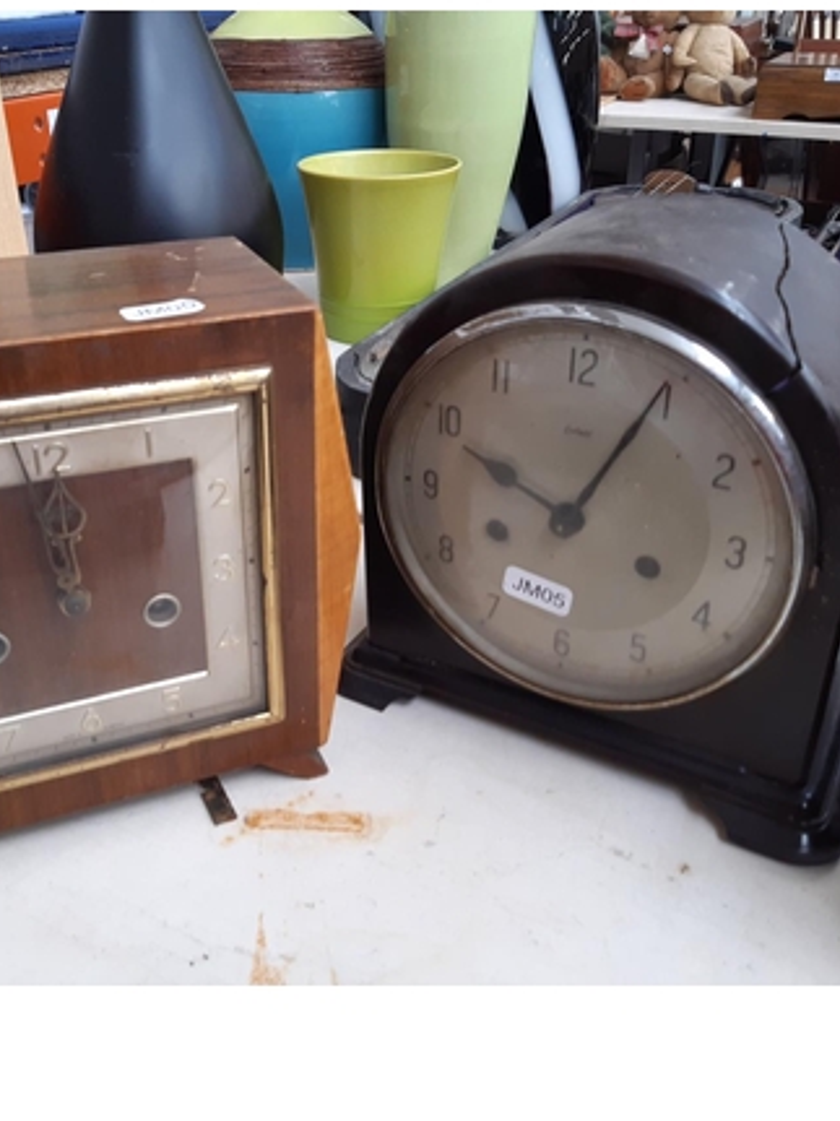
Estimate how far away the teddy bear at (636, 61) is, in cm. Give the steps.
Edges: (642, 10), (642, 101)
Real size ≈ 13.9 cm
Apparent size = 101 − 10 = 91 px
Focal length ≈ 990 px
Distance from the camera = focal length × real size ÷ apparent size = 990 × 13.9 ÷ 91 = 151.2 cm
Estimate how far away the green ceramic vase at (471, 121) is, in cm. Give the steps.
Edges: (443, 10), (443, 285)
Real size ≈ 26.7 cm
Apparent size = 285 − 10 = 275 px
Distance from the camera = focal length × real size ÷ apparent size = 990 × 26.7 ÷ 275 = 96.1 cm
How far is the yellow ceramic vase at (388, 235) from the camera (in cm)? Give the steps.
Edges: (351, 150), (351, 344)
Real size ≈ 17.8 cm
Apparent size = 344 − 150 = 194 px
Distance from the camera = focal length × real size ÷ apparent size = 990 × 17.8 ÷ 194 = 90.8 cm
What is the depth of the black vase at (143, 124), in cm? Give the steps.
Edges: (157, 10), (157, 242)
Real size ≈ 16.6 cm
Apparent size = 242 − 10 = 232 px
Distance from the camera = focal length × real size ÷ apparent size = 990 × 16.6 ÷ 232 = 70.8 cm
